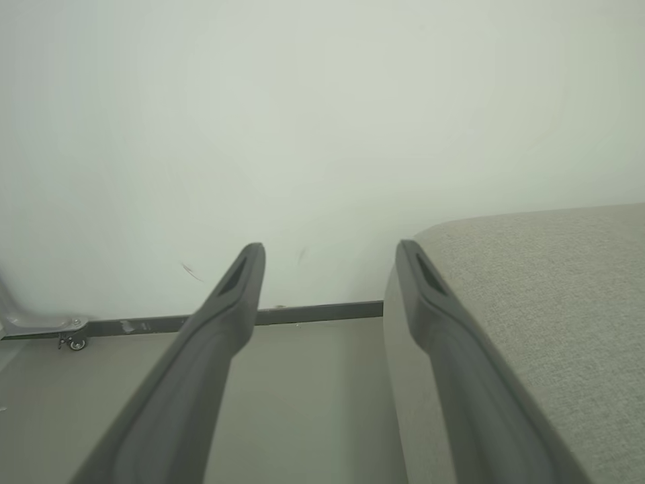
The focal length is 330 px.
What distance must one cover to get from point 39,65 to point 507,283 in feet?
2.691

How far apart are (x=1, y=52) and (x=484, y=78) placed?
0.855 m

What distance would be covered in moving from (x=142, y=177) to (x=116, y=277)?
280mm

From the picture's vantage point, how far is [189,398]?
64mm

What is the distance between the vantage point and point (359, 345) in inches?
30.14

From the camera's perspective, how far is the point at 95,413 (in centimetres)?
63.9

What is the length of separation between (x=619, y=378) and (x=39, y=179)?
94.7 cm

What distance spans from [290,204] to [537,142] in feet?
1.590

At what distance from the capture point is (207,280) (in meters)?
0.794

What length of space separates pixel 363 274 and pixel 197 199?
40.6 cm

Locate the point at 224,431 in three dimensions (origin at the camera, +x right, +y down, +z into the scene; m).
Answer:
(-0.184, 0.358, 0.591)

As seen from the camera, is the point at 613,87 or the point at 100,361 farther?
the point at 100,361

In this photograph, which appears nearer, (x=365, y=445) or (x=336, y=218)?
(x=365, y=445)

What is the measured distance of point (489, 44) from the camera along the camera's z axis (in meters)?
0.562

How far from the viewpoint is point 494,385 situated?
0.204 feet

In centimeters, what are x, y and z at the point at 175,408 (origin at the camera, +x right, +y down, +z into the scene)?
(-2.9, 3.2, 6.1)

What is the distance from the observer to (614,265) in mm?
315

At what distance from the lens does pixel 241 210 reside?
2.334 ft

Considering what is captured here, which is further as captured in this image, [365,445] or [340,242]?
[340,242]

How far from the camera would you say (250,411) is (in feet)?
2.061

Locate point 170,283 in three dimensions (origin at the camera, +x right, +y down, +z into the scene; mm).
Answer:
(-373, 101, 798)
